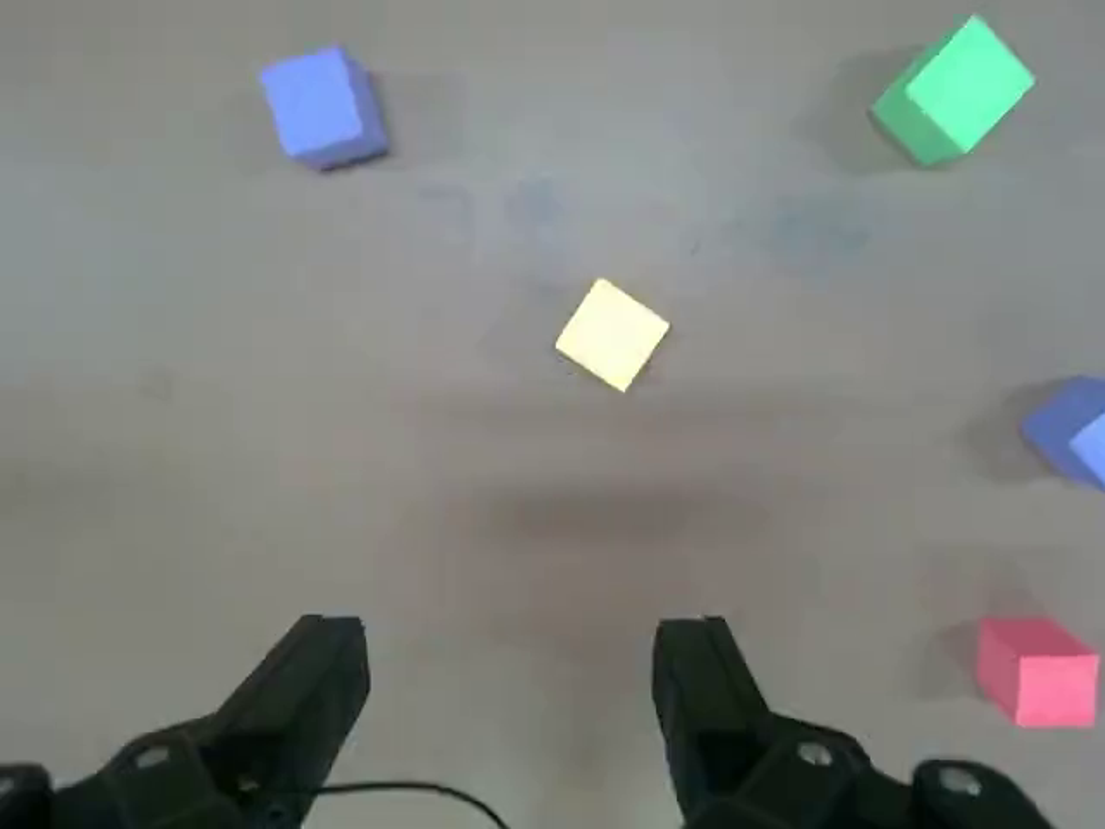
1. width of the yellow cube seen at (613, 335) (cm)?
6.4
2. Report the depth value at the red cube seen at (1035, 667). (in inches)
20.4
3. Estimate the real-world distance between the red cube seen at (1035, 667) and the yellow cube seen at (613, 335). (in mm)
420
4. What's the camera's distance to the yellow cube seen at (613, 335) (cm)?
48.5
